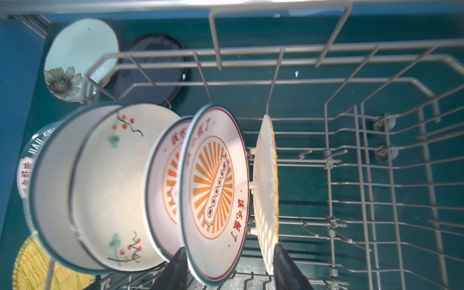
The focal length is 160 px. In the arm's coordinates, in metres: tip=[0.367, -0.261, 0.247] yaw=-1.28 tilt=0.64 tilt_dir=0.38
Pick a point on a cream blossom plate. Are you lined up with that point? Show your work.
Cream blossom plate: at (108, 173)
Going straight down, the gripper lands at: (233, 216)
Offset right in the picture ≈ -0.132 m
Offset up in the picture ≈ 0.054 m
Picture right, in the arm's axes = (cos(yaw), sin(yaw)) = (cos(-1.28), sin(-1.28)) = (0.287, -0.958)
Picture up, in the arm's axes = (-sin(yaw), cos(yaw)) = (0.958, 0.287)
Move = offset right × picture right + offset up × picture up = -0.132 × (0.287, -0.958) + 0.054 × (0.958, 0.287) = (0.014, 0.142) m
New position = tip + move = (0.367, -0.261) + (0.014, 0.142) = (0.381, -0.119) m
Length of the move = √(0.014² + 0.142²) = 0.143 m
Lined up (within 0.02 m)? 0.143 ≥ 0.02, so no
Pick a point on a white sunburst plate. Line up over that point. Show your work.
White sunburst plate: at (162, 184)
Going straight down, the gripper lands at: (233, 216)
Offset right in the picture ≈ -0.071 m
Offset up in the picture ≈ 0.041 m
Picture right, in the arm's axes = (cos(yaw), sin(yaw)) = (cos(-1.28), sin(-1.28)) = (0.287, -0.958)
Picture up, in the arm's axes = (-sin(yaw), cos(yaw)) = (0.958, 0.287)
Move = offset right × picture right + offset up × picture up = -0.071 × (0.287, -0.958) + 0.041 × (0.958, 0.287) = (0.019, 0.080) m
New position = tip + move = (0.367, -0.261) + (0.019, 0.080) = (0.386, -0.181) m
Length of the move = √(0.019² + 0.080²) = 0.082 m
Already lined up (within 0.02 m)? 0.082 ≥ 0.02, so no
